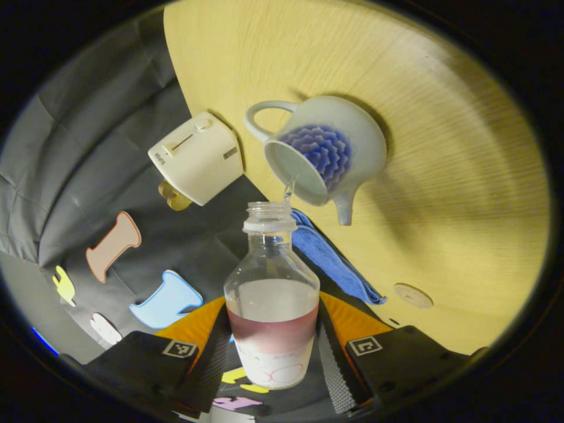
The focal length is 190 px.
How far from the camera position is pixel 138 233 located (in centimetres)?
46.1

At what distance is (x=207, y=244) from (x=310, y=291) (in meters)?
0.484

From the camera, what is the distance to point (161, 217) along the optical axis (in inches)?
18.93

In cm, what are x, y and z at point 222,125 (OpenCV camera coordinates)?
(-11.3, -19.2, 31.9)

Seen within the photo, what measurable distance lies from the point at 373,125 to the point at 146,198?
566mm

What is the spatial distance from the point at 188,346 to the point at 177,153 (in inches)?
13.67

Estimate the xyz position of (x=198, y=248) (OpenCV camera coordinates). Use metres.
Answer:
(-0.249, 0.127, 0.511)

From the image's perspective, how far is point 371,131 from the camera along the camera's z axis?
10.4 cm

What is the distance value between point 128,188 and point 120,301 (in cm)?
47.8

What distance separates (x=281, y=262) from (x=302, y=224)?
0.319 m

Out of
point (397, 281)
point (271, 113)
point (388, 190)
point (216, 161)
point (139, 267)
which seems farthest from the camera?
point (139, 267)

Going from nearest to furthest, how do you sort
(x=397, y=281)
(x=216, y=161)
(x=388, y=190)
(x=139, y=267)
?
1. (x=388, y=190)
2. (x=397, y=281)
3. (x=216, y=161)
4. (x=139, y=267)

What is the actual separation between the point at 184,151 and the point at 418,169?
14.04 inches

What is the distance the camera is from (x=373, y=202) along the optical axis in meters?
0.195

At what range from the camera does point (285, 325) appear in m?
0.090

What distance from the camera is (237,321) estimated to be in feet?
0.315

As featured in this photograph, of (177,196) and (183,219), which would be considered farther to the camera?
(183,219)

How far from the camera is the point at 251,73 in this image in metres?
0.147

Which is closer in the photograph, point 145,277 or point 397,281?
point 397,281

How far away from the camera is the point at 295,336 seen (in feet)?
0.298

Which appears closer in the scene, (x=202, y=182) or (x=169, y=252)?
(x=202, y=182)

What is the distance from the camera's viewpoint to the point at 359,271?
0.400 m

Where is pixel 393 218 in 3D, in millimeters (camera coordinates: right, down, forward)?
(127, 9, 187)
